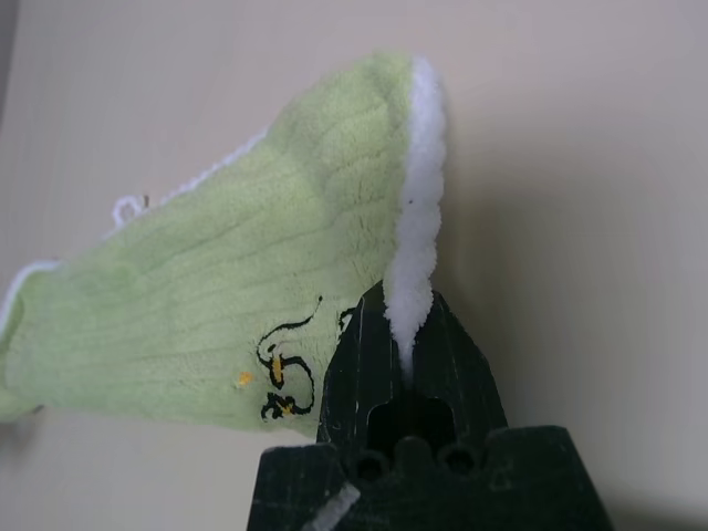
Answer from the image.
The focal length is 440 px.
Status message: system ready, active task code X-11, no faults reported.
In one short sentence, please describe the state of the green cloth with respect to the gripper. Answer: The green cloth is pinched by its edge between the gripper's jaws.
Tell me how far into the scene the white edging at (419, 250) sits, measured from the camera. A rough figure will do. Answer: 0.11 m
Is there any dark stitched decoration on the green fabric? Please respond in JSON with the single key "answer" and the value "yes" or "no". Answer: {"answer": "yes"}
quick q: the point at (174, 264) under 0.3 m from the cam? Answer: yes
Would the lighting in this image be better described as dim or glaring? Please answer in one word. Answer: Dim
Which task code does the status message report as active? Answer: Task code X-11
